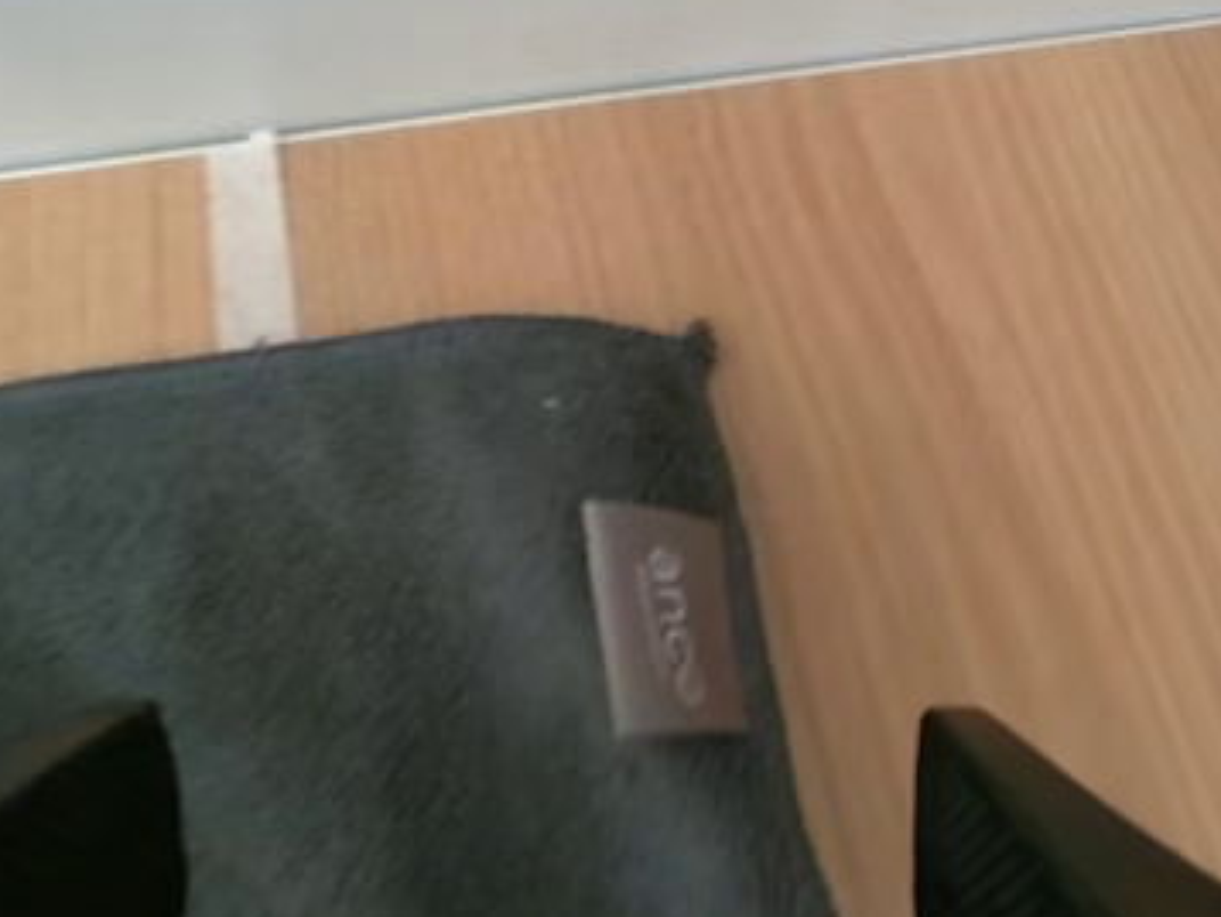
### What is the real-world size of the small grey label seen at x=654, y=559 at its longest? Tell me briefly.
The longest visible dimension of the small grey label seen at x=654, y=559 is 3.2 centimetres.

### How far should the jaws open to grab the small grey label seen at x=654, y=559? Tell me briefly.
To fit around the small grey label seen at x=654, y=559, the fingers should spread 1.8 centimetres.

